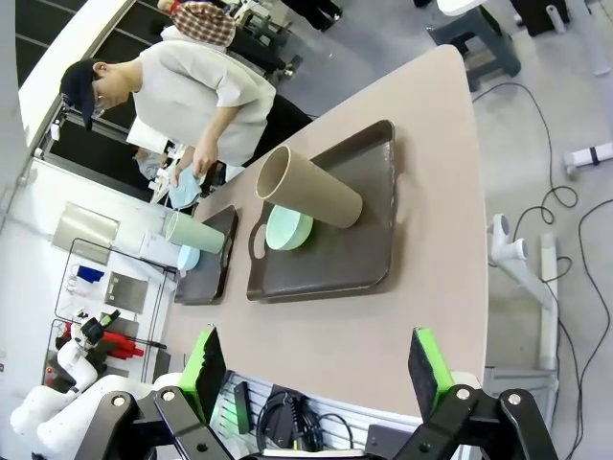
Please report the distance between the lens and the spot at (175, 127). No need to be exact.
Its depth is about 108 centimeters.

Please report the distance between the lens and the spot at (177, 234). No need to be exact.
Its depth is about 91 centimeters.

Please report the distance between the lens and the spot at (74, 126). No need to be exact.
Its depth is about 378 centimeters.

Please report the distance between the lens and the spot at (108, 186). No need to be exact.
Its depth is about 403 centimeters.

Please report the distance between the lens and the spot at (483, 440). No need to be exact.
Its depth is about 8 centimeters.

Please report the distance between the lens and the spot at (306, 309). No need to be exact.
Its depth is about 60 centimeters.

